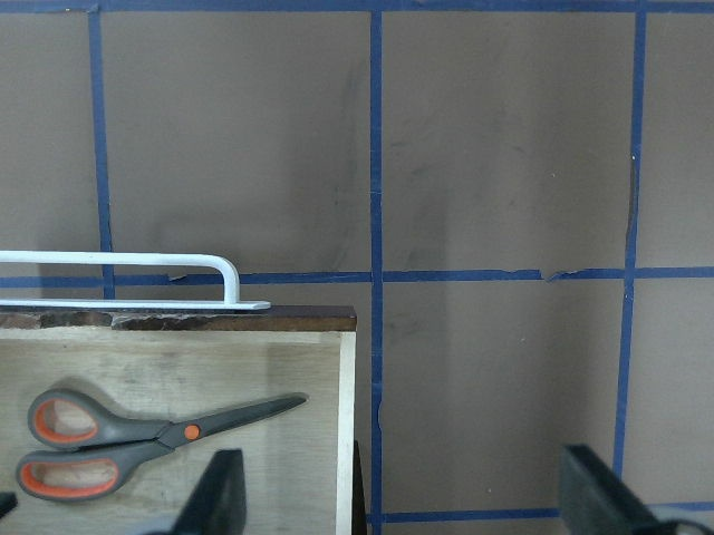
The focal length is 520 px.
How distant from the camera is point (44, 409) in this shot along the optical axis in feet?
1.159

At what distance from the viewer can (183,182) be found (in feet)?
1.512

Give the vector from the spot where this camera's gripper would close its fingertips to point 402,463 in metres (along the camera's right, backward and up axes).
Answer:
(0.027, -0.340, -0.133)

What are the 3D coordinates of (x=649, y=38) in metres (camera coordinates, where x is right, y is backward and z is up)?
(0.257, -0.461, 0.203)

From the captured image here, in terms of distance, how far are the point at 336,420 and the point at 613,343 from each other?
0.290m

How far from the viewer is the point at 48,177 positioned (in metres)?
0.456

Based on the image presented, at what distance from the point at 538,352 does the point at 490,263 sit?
0.324ft

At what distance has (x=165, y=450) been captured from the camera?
356mm

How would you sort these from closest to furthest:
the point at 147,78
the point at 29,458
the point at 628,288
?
the point at 29,458, the point at 147,78, the point at 628,288

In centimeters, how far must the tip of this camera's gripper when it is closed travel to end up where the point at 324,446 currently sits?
22.4

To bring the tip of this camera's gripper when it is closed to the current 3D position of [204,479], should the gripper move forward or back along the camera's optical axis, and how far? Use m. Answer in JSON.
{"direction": "back", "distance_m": 0.034}

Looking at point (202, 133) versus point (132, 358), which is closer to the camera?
point (132, 358)

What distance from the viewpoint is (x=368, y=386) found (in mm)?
489

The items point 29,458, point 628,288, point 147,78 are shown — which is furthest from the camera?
point 628,288

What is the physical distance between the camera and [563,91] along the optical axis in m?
0.464

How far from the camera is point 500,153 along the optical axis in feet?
1.536

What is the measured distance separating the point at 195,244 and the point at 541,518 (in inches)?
16.89

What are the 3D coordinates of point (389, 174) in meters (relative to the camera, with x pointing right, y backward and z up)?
(0.024, -0.467, 0.081)

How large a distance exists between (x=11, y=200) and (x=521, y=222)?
1.510 feet

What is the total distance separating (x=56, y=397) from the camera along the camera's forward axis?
35.0 cm

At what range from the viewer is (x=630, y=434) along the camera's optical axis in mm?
505

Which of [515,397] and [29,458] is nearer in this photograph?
[29,458]

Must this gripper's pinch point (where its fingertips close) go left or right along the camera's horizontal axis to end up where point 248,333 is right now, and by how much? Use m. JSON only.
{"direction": "left", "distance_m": 0.077}

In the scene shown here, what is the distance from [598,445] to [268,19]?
504 millimetres

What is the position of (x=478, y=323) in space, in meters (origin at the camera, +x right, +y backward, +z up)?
(0.108, -0.486, -0.056)

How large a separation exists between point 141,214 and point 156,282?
6.3 centimetres

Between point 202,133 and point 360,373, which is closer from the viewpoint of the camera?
point 202,133
